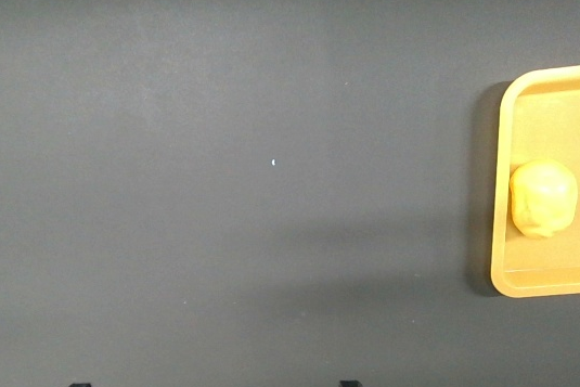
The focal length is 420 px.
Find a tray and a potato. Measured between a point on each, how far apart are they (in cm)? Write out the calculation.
Tray: at (497, 257), depth ~ 50.7 cm
Potato: at (542, 197), depth ~ 45.8 cm
Gap across the image ~ 7.0 cm
Depth gap = 50.7 - 45.8 = 4.9 cm
Straight-line distance = sqrt(gap across the image**2 + depth gap**2) = sqrt(7.0**2 + 4.9**2) = 8.5 cm
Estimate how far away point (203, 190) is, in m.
0.526
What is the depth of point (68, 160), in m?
0.523
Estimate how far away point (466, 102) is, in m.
0.485
